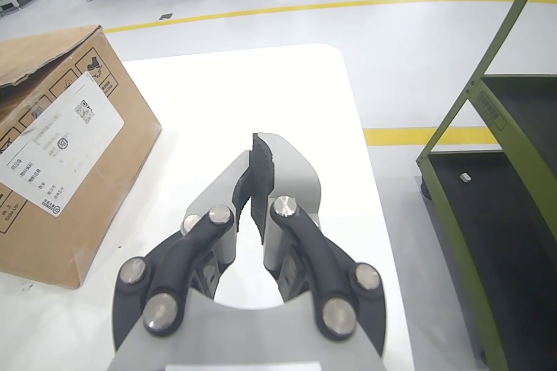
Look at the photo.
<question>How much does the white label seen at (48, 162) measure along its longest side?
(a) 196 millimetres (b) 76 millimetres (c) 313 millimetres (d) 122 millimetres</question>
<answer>(d)</answer>
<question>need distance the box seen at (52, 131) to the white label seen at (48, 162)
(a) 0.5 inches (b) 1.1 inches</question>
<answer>(b)</answer>
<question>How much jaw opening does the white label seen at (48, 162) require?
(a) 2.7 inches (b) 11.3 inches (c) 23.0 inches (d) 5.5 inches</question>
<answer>(a)</answer>
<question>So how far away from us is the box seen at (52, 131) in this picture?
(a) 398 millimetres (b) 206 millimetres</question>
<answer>(b)</answer>
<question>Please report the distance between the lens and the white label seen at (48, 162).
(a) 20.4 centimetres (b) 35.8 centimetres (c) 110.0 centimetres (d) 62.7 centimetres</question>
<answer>(a)</answer>
